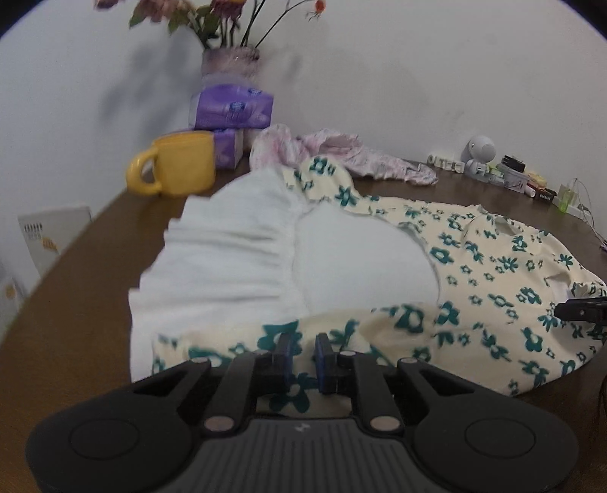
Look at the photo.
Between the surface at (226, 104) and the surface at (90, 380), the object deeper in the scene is the surface at (226, 104).
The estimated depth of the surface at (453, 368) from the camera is 0.17 m.
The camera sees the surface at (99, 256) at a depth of 0.24 m.
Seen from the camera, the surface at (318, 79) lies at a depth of 0.57 m.
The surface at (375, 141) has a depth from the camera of 0.67 m.
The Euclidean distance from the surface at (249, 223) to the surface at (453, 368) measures 0.23 m.
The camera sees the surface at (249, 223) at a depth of 0.29 m.
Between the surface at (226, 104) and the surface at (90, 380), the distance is 0.44 m.
